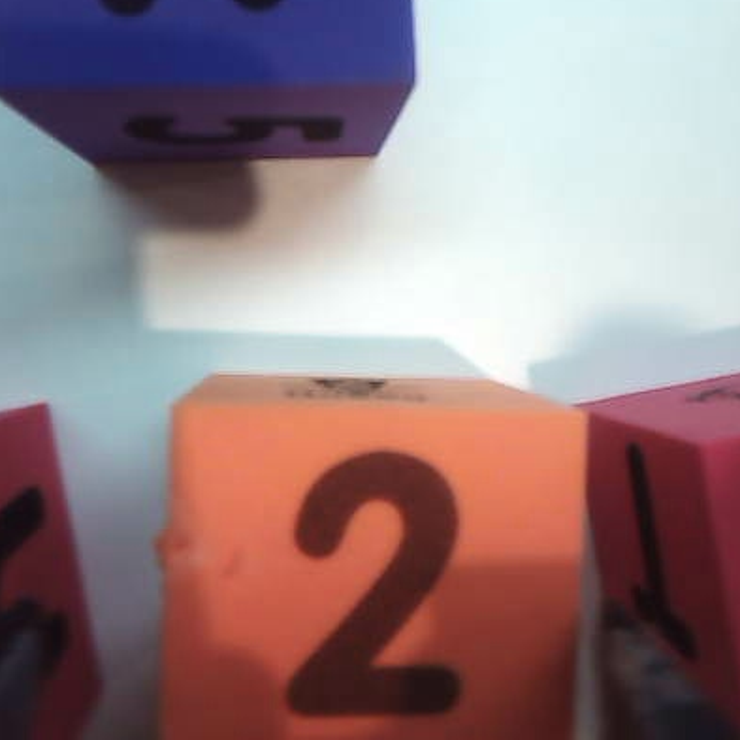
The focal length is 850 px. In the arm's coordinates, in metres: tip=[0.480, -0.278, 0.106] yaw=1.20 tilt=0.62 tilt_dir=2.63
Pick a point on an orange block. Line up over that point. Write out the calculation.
Orange block: at (373, 543)
Where the gripper would land: (316, 615)
Offset right in the picture ≈ 0.007 m
Offset up in the picture ≈ 0.008 m
Picture right, in the arm's axes = (cos(yaw), sin(yaw)) = (cos(1.20), sin(1.20)) = (0.362, 0.932)
Picture up, in the arm's axes = (-sin(yaw), cos(yaw)) = (-0.932, 0.362)
Move = offset right * picture right + offset up * picture up = 0.007 * (0.362, 0.932) + 0.008 * (-0.932, 0.362) = (-0.005, 0.009) m
Goal = tip + move = (0.480, -0.278) + (-0.005, 0.009) = (0.475, -0.269) m
Length of the move = sqrt((-0.005)^2 + 0.009^2) = 0.010 m
Lined up before moving (within 0.02 m)? 0.010 < 0.02, so yes
